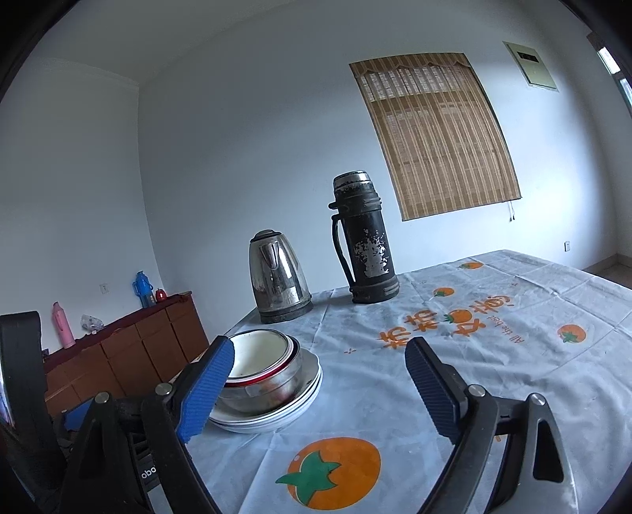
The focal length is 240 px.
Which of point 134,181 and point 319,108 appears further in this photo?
point 134,181

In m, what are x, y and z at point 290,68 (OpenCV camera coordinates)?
(-0.260, -1.892, 1.657)

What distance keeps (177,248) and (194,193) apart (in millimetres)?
614

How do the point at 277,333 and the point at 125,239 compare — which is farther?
the point at 125,239

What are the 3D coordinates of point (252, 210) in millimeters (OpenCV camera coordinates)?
(-571, -528, 1996)

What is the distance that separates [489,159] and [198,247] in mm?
2822

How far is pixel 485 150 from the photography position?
1.51m

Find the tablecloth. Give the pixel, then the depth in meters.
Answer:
[474, 356], 0.267 meters

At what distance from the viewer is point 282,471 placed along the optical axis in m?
0.18

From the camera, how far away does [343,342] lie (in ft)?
1.43

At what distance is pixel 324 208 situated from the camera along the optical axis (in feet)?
6.15

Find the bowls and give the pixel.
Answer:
(263, 367)

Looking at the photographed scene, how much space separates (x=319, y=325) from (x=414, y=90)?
212.6 cm

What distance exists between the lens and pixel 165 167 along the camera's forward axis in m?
2.11

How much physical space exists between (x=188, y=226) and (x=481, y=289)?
8.029ft

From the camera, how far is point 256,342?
320mm

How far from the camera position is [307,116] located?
1.74 m

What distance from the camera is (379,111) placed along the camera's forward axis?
1652 mm

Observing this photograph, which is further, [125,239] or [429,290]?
[125,239]
